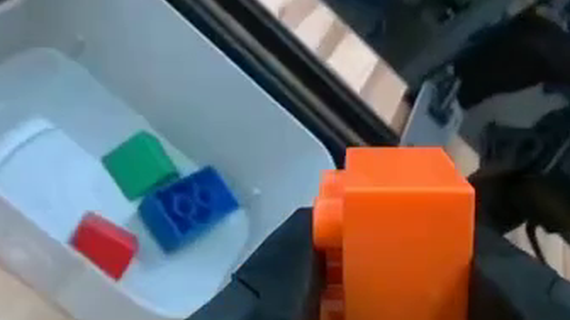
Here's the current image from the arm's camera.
Is it true that the green block at pixel [139, 166] is anywhere but the left half of the image? Answer in JSON. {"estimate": "no"}
Which direction, right or left in the image, do you nudge the orange block at pixel [392, 212] to move it farther from the blue block at pixel [189, 204]? Answer in JSON. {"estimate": "right"}
If this scene were split into depth-ordered layers for compositing, would the layer for the green block at pixel [139, 166] sit below the layer for the orange block at pixel [392, 212]? Answer in JSON. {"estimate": "yes"}
In the OpenGL convention, where the camera looks down the negative z axis, which object has a z value nearer to zero, the green block at pixel [139, 166] or the orange block at pixel [392, 212]? Answer in JSON. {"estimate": "the orange block"}
If the orange block at pixel [392, 212] gets towed away from the middle of the image, which side goes last, right or left? Answer in JSON. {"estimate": "left"}
